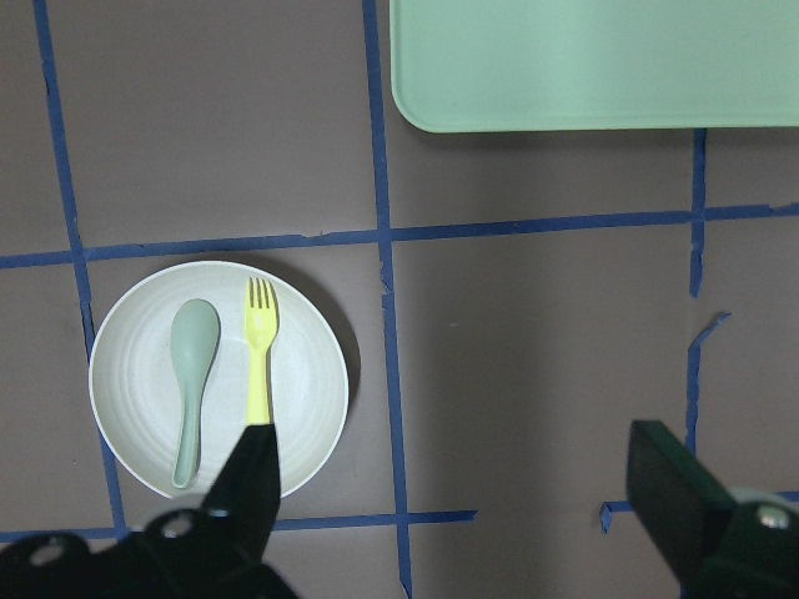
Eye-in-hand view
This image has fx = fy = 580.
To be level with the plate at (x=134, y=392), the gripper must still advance 29 centimeters.
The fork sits 32 centimeters from the gripper's fingertips.
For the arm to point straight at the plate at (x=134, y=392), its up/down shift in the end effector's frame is 10 centimeters down.
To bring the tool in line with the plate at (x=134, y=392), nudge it left.
